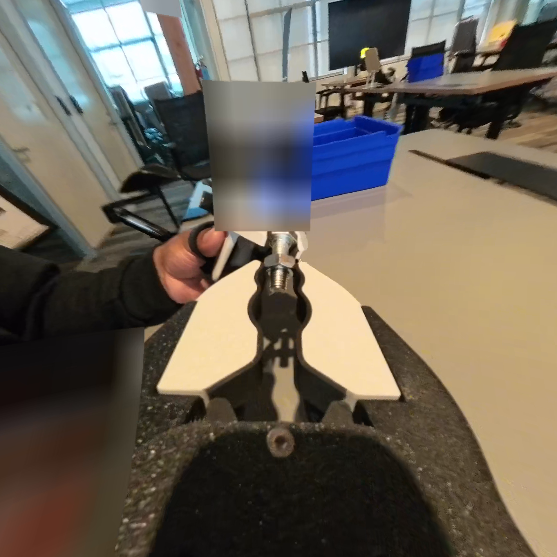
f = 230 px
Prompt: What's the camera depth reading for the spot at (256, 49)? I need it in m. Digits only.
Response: 4.9

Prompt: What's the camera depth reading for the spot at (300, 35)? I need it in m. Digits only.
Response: 4.8

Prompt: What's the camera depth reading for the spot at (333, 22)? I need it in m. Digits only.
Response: 3.9

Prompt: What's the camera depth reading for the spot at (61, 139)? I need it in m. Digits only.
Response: 2.3

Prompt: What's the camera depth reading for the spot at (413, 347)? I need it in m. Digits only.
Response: 0.2

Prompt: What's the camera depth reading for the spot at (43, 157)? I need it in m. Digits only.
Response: 2.0

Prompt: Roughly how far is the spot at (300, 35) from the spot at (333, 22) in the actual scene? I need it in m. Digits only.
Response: 1.2

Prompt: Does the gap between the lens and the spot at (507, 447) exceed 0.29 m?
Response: no

